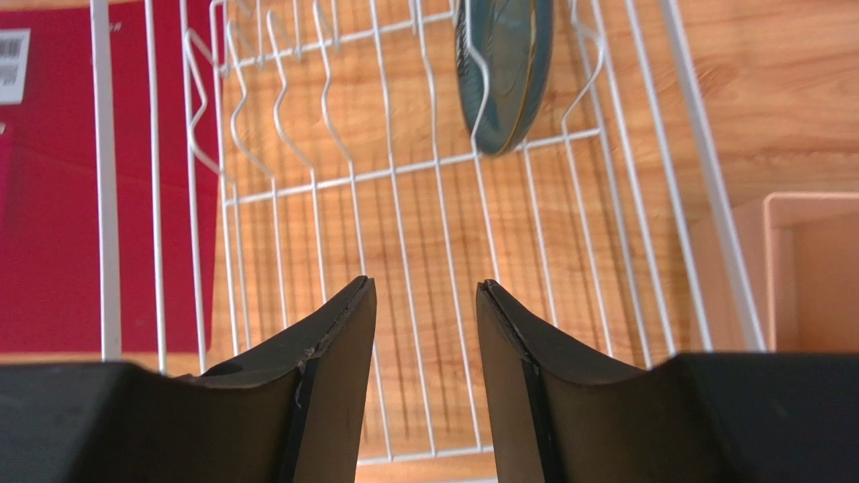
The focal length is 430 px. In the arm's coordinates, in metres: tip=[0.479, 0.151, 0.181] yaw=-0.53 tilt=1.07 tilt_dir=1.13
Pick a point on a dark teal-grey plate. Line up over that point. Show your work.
Dark teal-grey plate: pixel (511, 22)
Spot straight below the gripper: (464, 303)
Gap right in the picture ≈ 0.038 m
Gap up in the picture ≈ 0.139 m
Picture right, in the arm's axes = (cos(yaw), sin(yaw)) = (cos(-0.53), sin(-0.53)) = (0.863, -0.506)
Picture up, in the arm's axes = (-sin(yaw), cos(yaw)) = (0.506, 0.863)
Move = gap right · picture right + gap up · picture up = 0.038 · (0.863, -0.506) + 0.139 · (0.506, 0.863) = (0.103, 0.101) m
New position = tip + move = (0.479, 0.151) + (0.103, 0.101) = (0.582, 0.252) m
Distance to move = √(0.103² + 0.101²) = 0.144 m
Lined up before the move (within 0.02 m)? 0.144 ≥ 0.02, so no
